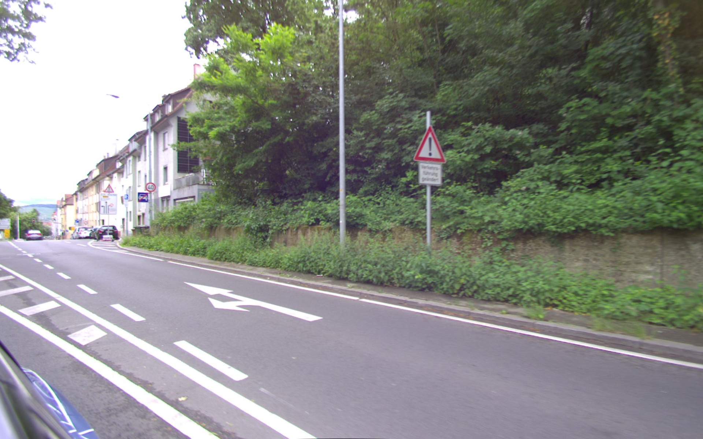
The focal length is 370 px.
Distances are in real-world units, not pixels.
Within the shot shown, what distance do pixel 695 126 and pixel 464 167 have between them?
4232 mm

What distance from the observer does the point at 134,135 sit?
42.8m

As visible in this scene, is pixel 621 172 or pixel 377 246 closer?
pixel 621 172

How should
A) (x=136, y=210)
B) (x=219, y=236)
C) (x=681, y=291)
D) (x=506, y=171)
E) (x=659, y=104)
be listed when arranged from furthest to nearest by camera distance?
(x=136, y=210)
(x=219, y=236)
(x=506, y=171)
(x=659, y=104)
(x=681, y=291)

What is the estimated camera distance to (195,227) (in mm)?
16913

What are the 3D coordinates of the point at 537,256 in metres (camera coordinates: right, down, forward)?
(3.53, 0.69, 6.73)

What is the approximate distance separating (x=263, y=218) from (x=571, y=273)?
10177 mm

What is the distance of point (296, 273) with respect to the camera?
9816 mm

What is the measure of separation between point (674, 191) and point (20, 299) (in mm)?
11653

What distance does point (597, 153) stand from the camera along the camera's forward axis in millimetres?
7614

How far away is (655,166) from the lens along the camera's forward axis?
649 cm

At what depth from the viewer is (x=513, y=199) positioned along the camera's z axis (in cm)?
835

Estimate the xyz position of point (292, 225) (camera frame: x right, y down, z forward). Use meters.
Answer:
(-1.82, 0.22, 12.28)

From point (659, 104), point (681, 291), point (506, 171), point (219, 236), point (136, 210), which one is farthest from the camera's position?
point (136, 210)

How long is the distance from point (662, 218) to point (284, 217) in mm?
9956

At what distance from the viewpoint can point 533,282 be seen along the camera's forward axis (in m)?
5.77

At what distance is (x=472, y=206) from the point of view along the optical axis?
8505 mm

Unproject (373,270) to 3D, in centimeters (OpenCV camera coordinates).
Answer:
(62, 113, 819)

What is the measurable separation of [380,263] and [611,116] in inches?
225

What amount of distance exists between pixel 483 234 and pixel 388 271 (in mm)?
2083

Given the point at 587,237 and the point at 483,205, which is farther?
the point at 483,205

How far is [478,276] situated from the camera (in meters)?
6.45

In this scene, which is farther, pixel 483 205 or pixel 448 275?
pixel 483 205
